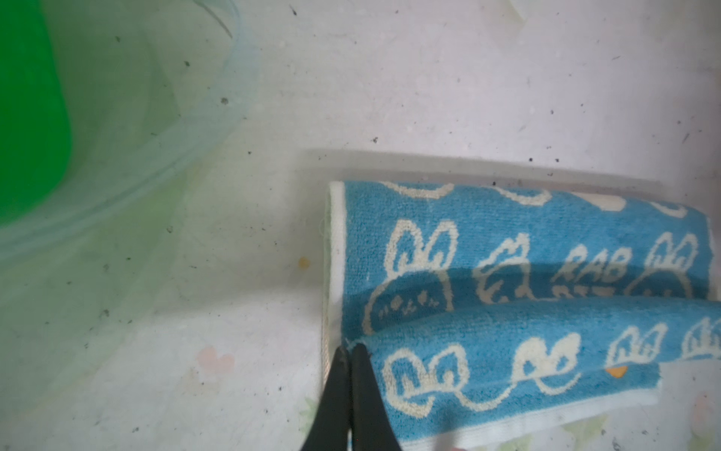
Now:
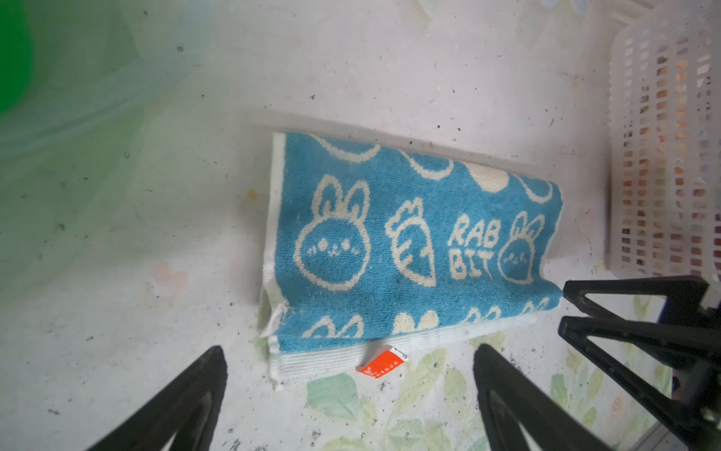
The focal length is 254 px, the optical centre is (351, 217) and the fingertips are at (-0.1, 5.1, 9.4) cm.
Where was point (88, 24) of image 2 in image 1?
[128, 85]
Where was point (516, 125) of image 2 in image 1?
[635, 146]
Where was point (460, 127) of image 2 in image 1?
[559, 158]
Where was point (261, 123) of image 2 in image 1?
[315, 177]
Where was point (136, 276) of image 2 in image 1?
[180, 361]
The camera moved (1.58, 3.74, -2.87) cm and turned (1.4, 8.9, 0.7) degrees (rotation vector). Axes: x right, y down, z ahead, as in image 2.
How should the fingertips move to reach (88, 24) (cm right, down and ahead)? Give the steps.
In image 1: (128, 85)
Lens distortion: small, but non-square pixels can throw off triangulation
Estimated depth: about 11.8 cm
Right of the camera: about -12.3 cm
Down from the camera: about -8.4 cm
From the fingertips = (right, down, depth) - fingertips = (-12.3, -8.4, 11.8) - (-0.1, 5.1, 9.4) = (-12.2, -13.5, 2.4) cm
Would the fingertips close on that exact spot? no
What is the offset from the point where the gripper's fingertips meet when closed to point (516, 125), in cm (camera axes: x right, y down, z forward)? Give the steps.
In image 1: (635, 146)
Lens distortion: small
Corrected for the turn = (635, 146) rotated by (-1.4, -8.9, -0.7) degrees = (557, 159)
Parallax in x = 557 - 516 = 41 px
Pixels from centre = 557 - 351 = 206 px
Depth = (focal length * move right - pixels from centre * move ahead) / parallax = (254 * 1.58 - 206 * (-2.87)) / 41 = (401.32 - (-591.22)) / 41 = 992.54 / 41 = 24.2 cm
Right of the camera: about 15.8 cm
Down from the camera: about -8.2 cm
From the fingertips = (right, down, depth) - fingertips = (15.8, -8.2, 24.2) - (-0.1, 5.1, 9.4) = (15.9, -13.3, 14.8) cm
Would the fingertips close on that exact spot? no
